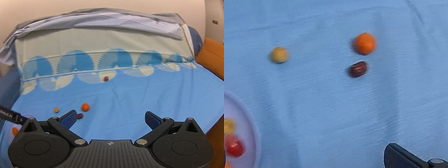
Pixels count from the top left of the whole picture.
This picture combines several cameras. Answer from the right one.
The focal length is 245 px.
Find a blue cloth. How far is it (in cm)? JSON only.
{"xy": [412, 96], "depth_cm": 37.3}
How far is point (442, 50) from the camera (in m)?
0.427
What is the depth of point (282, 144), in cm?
33.1
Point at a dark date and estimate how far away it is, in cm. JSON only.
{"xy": [358, 69], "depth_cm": 38.3}
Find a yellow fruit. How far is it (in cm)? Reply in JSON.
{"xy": [278, 55], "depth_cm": 39.6}
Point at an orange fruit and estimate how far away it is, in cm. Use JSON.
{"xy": [365, 43], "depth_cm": 40.2}
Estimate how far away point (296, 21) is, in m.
0.450
